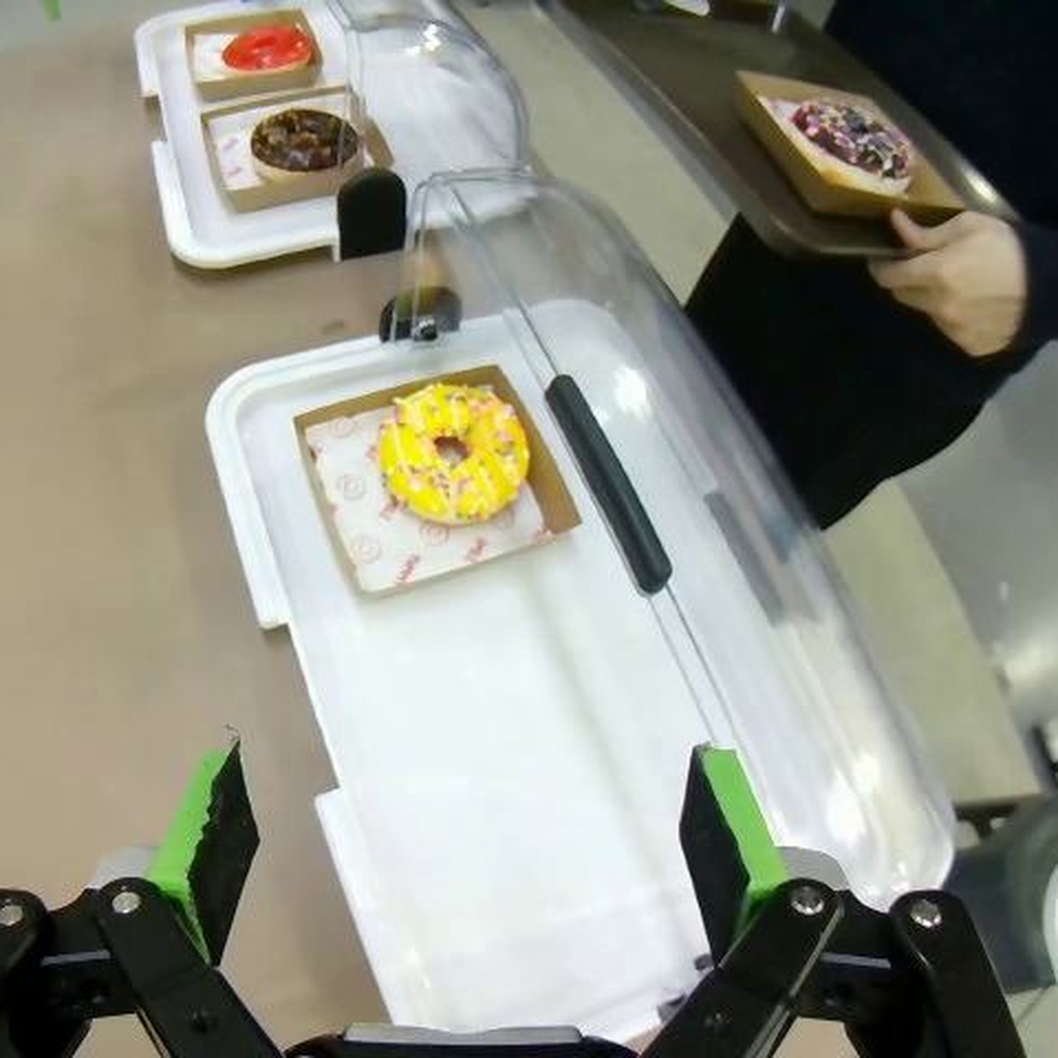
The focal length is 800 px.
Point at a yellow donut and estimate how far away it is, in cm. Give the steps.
Position in the image: (452, 490)
Edge pixels: (380, 454), (527, 454)
Size in the image = 527 − 380 = 147 px
Physical size ≈ 9.1 cm
Depth = focal length × physical size ÷ size in the image = 800 × 9.1 ÷ 147 = 49.5 cm
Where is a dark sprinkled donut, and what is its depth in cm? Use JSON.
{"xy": [838, 126], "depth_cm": 42.1}
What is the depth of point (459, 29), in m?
0.494
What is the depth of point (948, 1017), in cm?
6.7
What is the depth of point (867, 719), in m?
0.291
